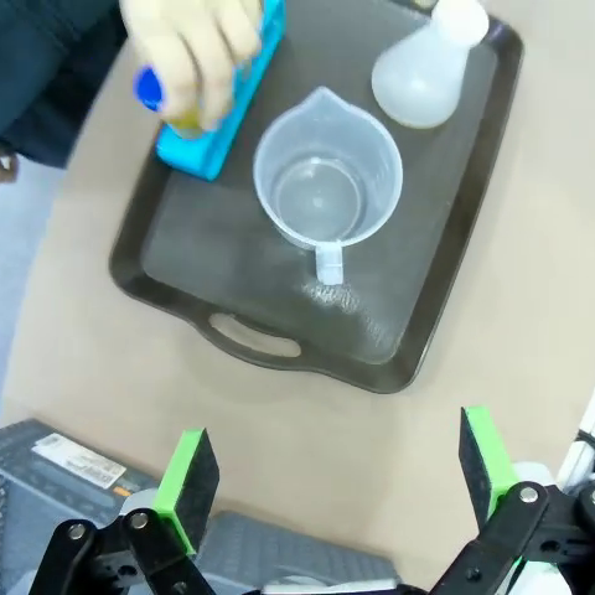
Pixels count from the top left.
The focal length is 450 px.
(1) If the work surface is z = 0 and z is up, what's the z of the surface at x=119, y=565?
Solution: Roughly 31.8 cm.
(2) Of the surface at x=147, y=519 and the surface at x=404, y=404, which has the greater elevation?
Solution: The surface at x=147, y=519.
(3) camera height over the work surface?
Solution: Roughly 40.3 cm.
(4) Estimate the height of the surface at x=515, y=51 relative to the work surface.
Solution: Roughly 2.7 cm.
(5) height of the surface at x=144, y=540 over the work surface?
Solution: Roughly 31.9 cm.
